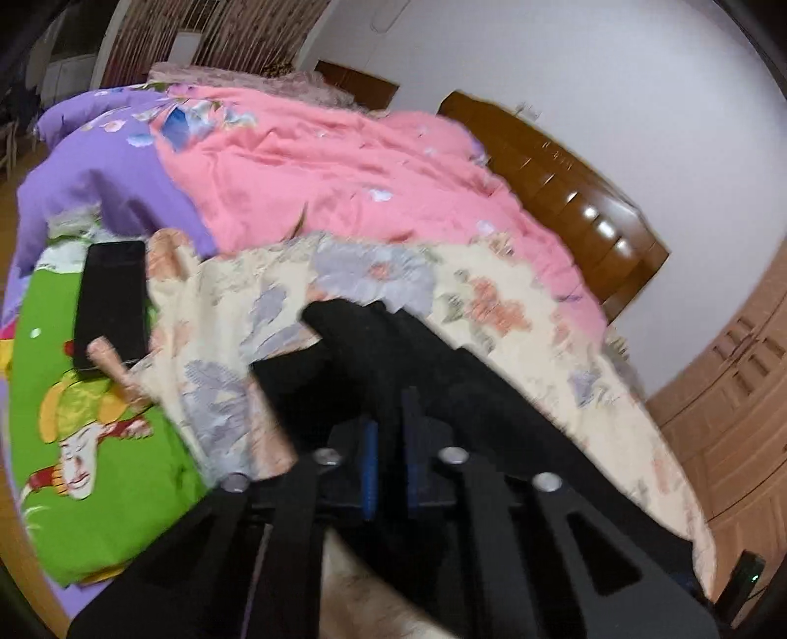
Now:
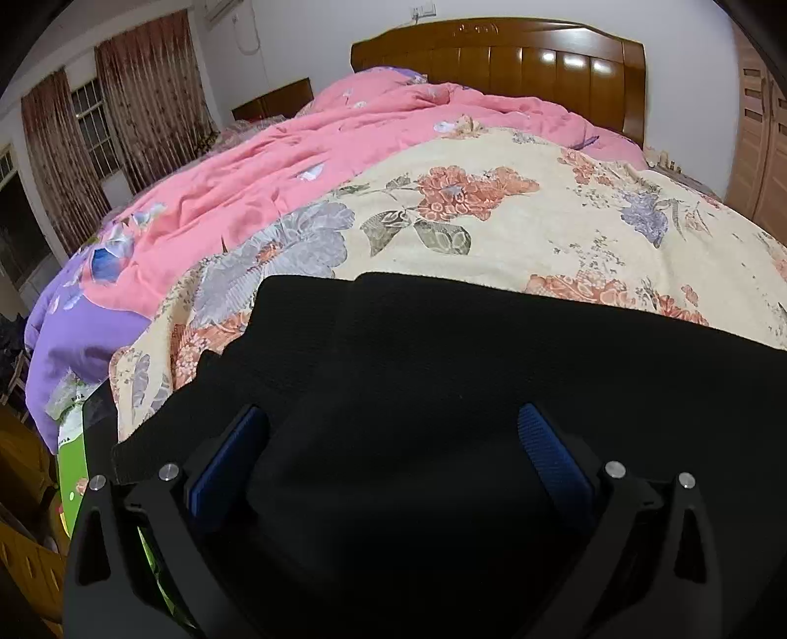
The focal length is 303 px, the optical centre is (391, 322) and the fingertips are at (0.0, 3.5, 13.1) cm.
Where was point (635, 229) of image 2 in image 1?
[571, 391]
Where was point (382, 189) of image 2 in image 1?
[451, 274]
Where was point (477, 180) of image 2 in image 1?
[502, 304]
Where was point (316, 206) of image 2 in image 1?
[418, 261]
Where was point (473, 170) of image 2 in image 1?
[502, 295]
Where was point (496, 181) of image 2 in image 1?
[512, 311]
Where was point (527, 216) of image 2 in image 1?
[520, 347]
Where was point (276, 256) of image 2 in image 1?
[388, 280]
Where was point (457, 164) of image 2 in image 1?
[495, 284]
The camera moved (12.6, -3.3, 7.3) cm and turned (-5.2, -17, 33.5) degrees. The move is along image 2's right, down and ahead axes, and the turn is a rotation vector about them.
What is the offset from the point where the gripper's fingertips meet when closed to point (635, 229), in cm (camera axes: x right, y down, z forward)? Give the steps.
Same point in image 1: (571, 391)
Lens distortion: too large to triangulate
Depth ≈ 19.0 cm
Right of the camera ≈ 21.3 cm
Down from the camera ≈ -8.0 cm
From the fingertips = (right, down, depth) − fingertips = (21.3, -8.0, 19.0) − (0.0, 3.5, 13.1) = (21.3, -11.5, 5.9) cm
Between the fingers? no
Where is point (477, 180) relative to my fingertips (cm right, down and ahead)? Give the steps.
Same point in image 1: (502, 304)
Lens distortion: noticeable, but triangulation still works here
Without the rotation = (502, 304) rotated by (5.2, 17, -33.5) degrees = (573, 174)
Disparity in x = 573 − 477 = 96 px
Pixels from centre = 573 − 391 = 182 px
Depth = (focal length × move right − pixels from centre × move ahead) ÷ disparity = (303 × 12.6 − 182 × 7.3) ÷ 96 = (3817.8 − 1328.6) ÷ 96 = 2489.2 ÷ 96 = 25.9 cm
Right of the camera ≈ 8.3 cm
Down from the camera ≈ -13.5 cm
From the fingertips = (right, down, depth) − fingertips = (8.3, -13.5, 25.9) − (0.0, 3.5, 13.1) = (8.3, -17.0, 12.8) cm
Between the fingers? no
